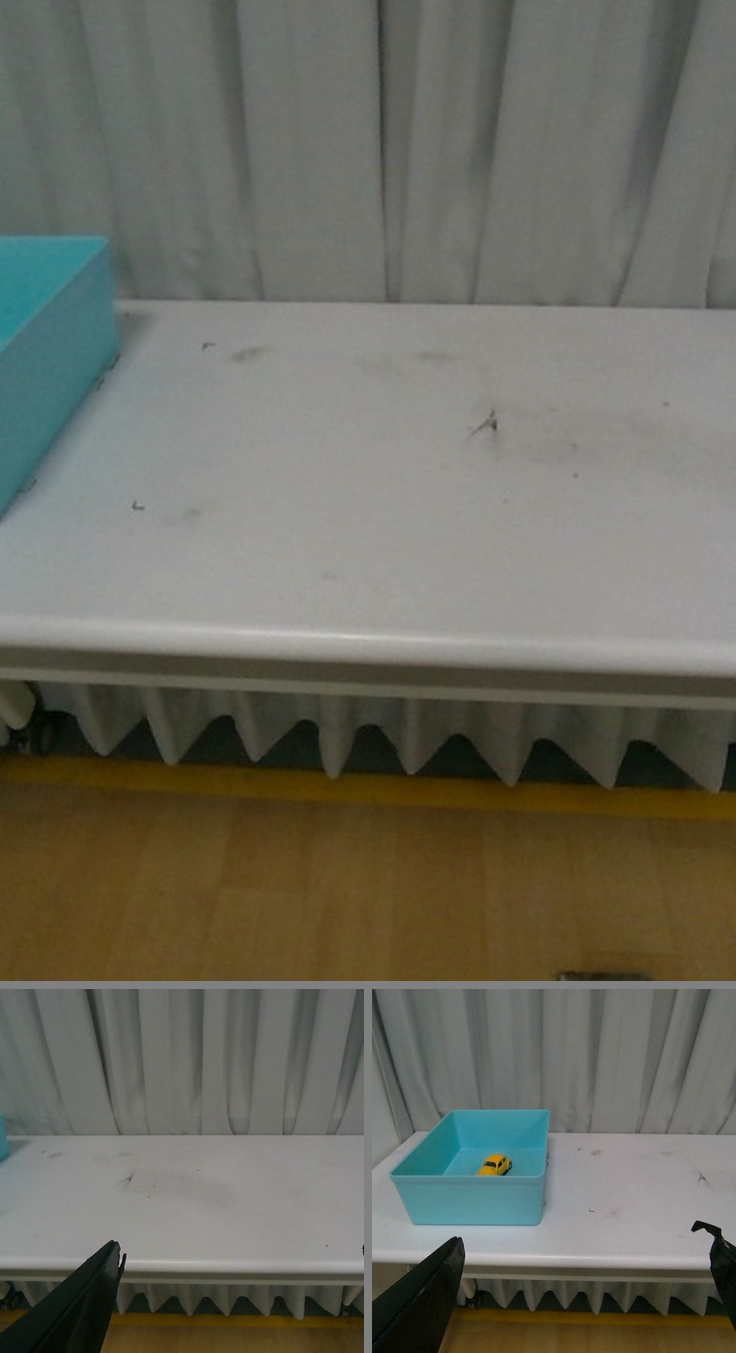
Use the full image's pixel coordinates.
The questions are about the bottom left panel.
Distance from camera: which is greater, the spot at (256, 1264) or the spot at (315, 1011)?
the spot at (315, 1011)
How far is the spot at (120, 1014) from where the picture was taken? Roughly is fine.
621 mm
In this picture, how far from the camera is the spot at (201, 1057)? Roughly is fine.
677 mm
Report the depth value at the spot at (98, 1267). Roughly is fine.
87 mm
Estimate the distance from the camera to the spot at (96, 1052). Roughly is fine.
690 mm
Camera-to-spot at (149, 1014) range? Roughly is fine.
620 mm
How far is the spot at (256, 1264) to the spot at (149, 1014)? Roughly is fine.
522 mm
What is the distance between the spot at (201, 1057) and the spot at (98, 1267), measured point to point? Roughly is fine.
657 mm
